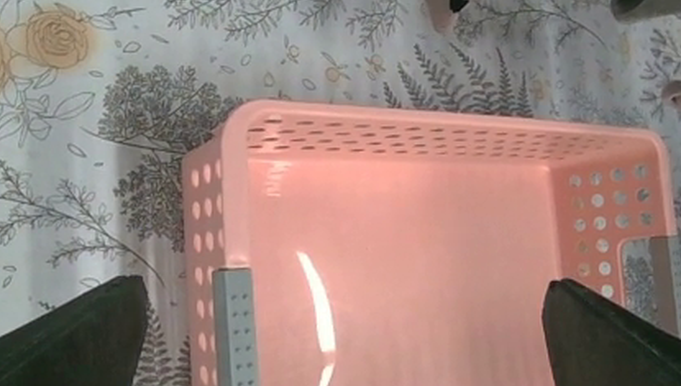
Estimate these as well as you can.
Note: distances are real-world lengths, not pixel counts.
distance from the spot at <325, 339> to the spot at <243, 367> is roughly 4.6 in
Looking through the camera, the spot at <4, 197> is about 11.7 in away.
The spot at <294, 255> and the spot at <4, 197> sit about 5.5 in from each other.
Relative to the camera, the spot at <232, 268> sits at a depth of 10.3 in.
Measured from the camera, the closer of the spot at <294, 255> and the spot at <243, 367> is the spot at <243, 367>.
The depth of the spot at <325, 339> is 14.6 in.
